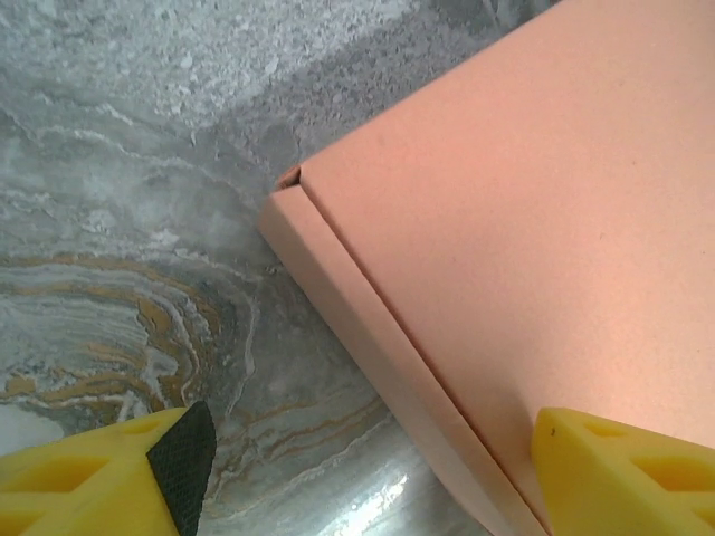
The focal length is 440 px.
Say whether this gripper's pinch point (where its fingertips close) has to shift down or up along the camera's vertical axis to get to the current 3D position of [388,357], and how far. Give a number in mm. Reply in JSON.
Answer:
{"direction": "up", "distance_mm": 17}

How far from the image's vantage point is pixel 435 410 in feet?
0.29

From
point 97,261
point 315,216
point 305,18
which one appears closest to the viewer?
point 315,216

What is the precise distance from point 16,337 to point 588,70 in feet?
0.49

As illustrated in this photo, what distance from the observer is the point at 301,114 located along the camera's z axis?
12.6 centimetres

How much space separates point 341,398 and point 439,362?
4.3 cm

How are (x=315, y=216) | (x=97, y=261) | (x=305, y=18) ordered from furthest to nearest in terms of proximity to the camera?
(x=305, y=18)
(x=97, y=261)
(x=315, y=216)

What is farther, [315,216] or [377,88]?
[377,88]

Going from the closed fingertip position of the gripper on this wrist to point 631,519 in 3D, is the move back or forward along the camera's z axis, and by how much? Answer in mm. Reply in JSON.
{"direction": "back", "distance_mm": 34}

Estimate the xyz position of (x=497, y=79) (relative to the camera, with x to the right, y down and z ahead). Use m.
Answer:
(0.031, -0.043, 0.100)

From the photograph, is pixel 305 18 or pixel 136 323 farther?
pixel 305 18

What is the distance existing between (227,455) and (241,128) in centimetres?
8.7

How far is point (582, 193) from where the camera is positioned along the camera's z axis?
10.1 cm

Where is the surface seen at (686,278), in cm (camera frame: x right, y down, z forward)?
(7.9, 0.2, 10.6)

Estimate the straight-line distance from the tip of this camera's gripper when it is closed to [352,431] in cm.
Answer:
3.1

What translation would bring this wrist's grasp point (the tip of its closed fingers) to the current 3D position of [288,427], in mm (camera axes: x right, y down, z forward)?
(-21, 7, 24)

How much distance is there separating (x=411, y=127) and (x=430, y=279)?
0.03 meters

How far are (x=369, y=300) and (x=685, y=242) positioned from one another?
0.270 feet

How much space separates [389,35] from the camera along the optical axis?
138 millimetres

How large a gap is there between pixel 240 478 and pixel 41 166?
0.299 ft

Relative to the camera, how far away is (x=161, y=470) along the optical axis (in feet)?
0.24

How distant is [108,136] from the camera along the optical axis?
110 mm

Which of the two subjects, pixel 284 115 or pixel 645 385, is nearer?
pixel 645 385

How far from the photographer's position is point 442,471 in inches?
4.51

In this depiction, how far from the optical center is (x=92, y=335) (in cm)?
10.4

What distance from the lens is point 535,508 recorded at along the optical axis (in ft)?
0.30

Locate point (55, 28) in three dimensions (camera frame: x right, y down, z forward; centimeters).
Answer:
(-7.7, -6.0, 10.8)
